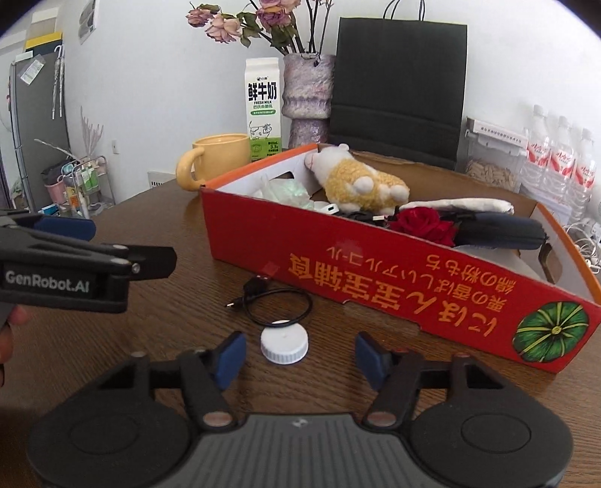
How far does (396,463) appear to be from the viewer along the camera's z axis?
4.2 cm

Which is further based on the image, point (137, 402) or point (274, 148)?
point (274, 148)

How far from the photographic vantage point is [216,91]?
715 mm

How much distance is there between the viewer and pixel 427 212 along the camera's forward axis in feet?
0.68

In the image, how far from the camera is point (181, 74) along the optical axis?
74.4 centimetres

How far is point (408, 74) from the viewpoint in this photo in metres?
0.37

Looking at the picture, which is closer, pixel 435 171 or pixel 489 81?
pixel 435 171

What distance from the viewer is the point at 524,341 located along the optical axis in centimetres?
14.0

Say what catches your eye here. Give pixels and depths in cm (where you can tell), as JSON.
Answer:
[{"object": "plush lamb", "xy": [357, 184], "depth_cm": 27.8}, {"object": "red cardboard box", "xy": [375, 270], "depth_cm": 17.2}, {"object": "white bottle cap", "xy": [285, 345], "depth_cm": 16.5}, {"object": "looped black cable", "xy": [278, 304]}]

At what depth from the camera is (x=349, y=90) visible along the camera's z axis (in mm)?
448

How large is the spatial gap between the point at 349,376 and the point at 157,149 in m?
1.22

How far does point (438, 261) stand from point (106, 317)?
0.24m

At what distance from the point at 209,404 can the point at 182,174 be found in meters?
0.37

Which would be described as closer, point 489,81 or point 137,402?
point 137,402

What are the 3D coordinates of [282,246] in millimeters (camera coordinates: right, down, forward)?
(-14, -18, 201)

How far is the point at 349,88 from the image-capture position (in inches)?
17.48

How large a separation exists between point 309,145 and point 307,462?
0.38m

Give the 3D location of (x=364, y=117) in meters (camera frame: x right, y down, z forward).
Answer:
(0.119, -0.290, 0.462)
